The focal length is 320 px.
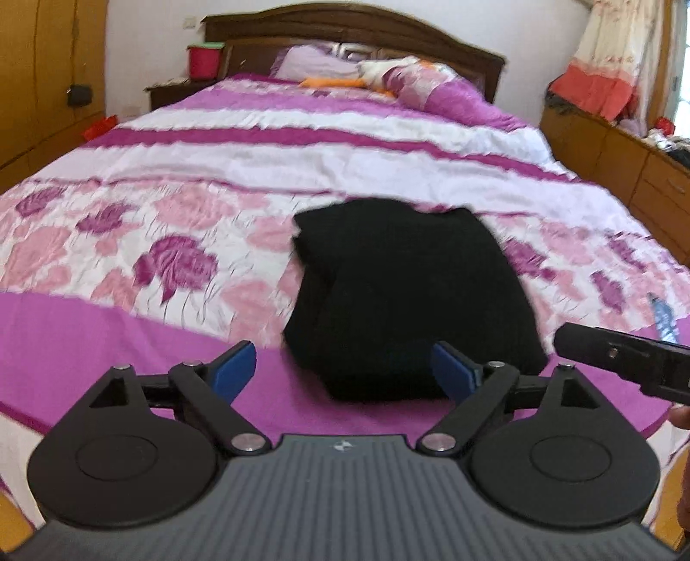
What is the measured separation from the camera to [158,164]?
46.6 cm

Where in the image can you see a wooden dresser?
(625, 173)

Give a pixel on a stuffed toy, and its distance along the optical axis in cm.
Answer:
(388, 82), 129.4 cm

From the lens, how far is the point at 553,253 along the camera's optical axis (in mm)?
415

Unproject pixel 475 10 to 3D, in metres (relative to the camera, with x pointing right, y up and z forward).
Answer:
(0.945, 1.868, 1.598)

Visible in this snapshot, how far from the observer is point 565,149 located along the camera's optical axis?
1.81m

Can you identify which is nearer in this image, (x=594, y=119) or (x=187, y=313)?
(x=187, y=313)

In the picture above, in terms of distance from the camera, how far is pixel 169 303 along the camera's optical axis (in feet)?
0.82

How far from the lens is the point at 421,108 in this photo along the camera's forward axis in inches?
44.89

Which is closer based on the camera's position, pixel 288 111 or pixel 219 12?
pixel 288 111

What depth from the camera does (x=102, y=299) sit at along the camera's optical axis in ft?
0.79

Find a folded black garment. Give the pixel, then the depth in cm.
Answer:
(401,294), 24.2 cm

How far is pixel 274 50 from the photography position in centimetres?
169.4

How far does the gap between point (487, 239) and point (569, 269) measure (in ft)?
0.67

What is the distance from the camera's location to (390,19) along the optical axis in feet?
5.44

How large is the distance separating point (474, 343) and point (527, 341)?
47 millimetres

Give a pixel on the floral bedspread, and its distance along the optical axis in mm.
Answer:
(130,242), 302 mm

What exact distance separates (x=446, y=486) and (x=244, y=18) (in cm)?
241.9

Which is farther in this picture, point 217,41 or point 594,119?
point 217,41

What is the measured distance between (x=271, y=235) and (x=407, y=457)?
329 millimetres

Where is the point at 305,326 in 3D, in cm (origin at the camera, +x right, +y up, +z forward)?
(-3.1, -4.4, 25.0)
